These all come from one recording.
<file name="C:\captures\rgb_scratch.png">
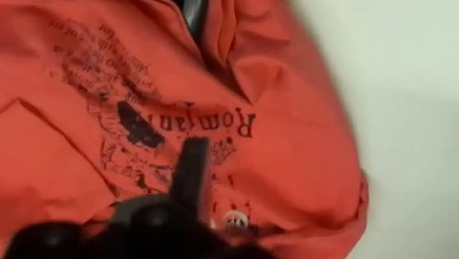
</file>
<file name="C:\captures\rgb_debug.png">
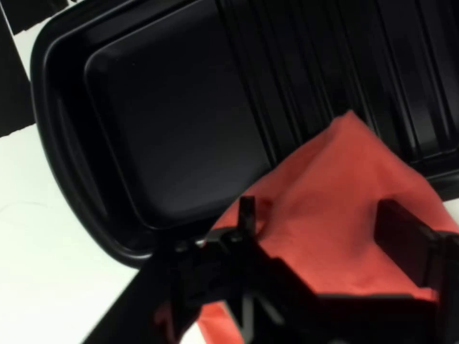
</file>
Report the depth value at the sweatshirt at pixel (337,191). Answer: 16.0 centimetres.
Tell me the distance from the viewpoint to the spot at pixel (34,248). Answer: 28.1 centimetres.
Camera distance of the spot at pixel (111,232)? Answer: 22.1 centimetres.
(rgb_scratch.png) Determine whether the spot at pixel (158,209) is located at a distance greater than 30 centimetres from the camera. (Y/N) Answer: N.
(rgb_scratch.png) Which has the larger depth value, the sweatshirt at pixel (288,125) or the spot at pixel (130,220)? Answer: The sweatshirt at pixel (288,125).
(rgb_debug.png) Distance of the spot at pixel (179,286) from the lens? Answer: 10.2 centimetres.
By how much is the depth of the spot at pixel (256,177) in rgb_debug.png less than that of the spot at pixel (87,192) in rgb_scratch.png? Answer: 26.2 centimetres.
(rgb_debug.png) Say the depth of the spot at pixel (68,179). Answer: 21.5 centimetres.
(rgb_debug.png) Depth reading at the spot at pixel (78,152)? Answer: 21.6 centimetres.
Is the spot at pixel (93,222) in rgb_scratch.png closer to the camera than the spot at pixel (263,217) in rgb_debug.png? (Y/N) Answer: N.
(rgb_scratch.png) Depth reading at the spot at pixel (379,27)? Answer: 38.3 centimetres.
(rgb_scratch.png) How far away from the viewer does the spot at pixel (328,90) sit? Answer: 39.1 centimetres.
